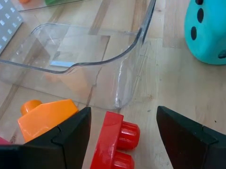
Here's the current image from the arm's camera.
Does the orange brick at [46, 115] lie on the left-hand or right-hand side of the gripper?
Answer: Hmm, left.
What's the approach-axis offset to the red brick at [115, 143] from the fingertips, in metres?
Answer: 0.019 metres.
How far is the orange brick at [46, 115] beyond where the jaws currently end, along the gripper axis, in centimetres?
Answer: Roughly 5.2 centimetres.
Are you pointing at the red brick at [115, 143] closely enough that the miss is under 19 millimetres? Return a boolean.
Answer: False
